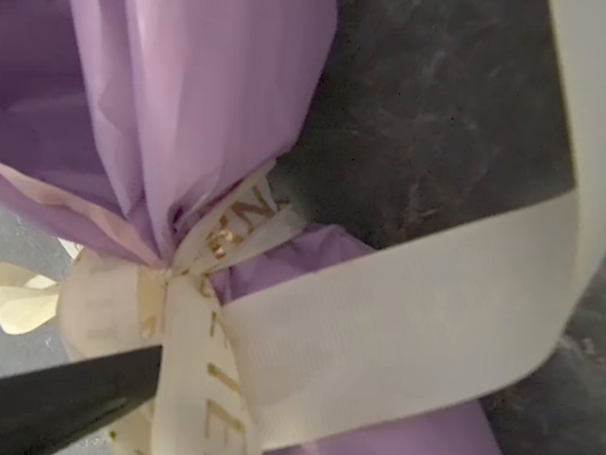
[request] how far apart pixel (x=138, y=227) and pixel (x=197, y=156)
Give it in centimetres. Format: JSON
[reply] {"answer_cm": 2.5}
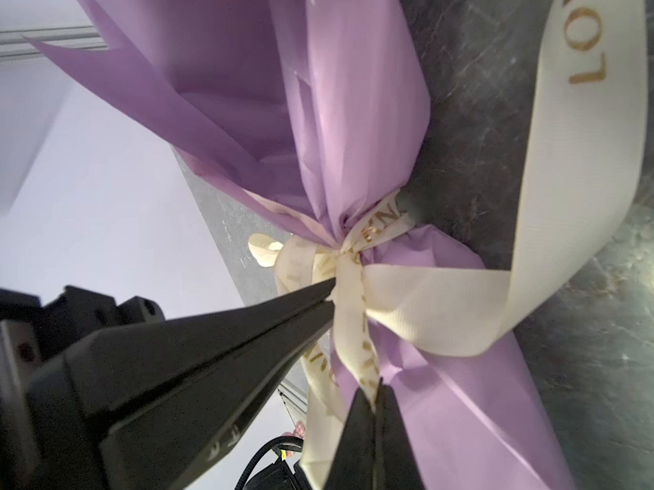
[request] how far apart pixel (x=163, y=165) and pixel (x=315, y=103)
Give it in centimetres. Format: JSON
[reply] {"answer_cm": 71.5}
